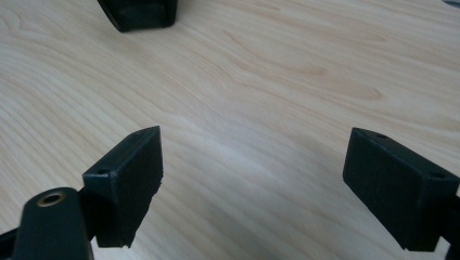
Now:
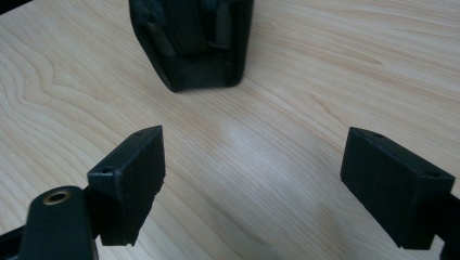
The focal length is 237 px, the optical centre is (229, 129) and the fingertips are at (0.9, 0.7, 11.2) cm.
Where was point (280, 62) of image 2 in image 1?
[205, 9]
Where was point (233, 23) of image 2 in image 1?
out of view
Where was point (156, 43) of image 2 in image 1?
out of view
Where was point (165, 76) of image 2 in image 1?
[113, 18]
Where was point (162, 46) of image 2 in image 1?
out of view
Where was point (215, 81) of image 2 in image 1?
[153, 23]
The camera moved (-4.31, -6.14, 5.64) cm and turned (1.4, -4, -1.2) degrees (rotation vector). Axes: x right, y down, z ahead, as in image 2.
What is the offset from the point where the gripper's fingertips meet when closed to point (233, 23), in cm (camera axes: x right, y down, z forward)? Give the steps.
In image 1: out of view, so can't triangulate
Estimated depth: about 13.7 cm
Right of the camera = (x - centre x) * depth / focal length = (233 - 229) * 13.7 / 237 = 0.2 cm
Down from the camera = (y - centre y) * depth / focal length = (23 - 129) * 13.7 / 237 = -6.1 cm
Offset = (right, down, depth) - fingertips = (0.2, -6.1, 13.7) - (0.9, 0.7, 11.2) = (-0.7, -6.8, 2.5) cm
Between the fingers? no
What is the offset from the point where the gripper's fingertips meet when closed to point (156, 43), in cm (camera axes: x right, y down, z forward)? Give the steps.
In image 1: out of view, so can't triangulate
Estimated depth: about 14.2 cm
Right of the camera = (x - centre x) * depth / focal length = (156 - 229) * 14.2 / 237 = -4.4 cm
Down from the camera = (y - centre y) * depth / focal length = (43 - 129) * 14.2 / 237 = -5.2 cm
Offset = (right, down, depth) - fingertips = (-4.4, -5.2, 14.2) - (0.9, 0.7, 11.2) = (-5.3, -5.9, 3.0) cm
Between the fingers? no
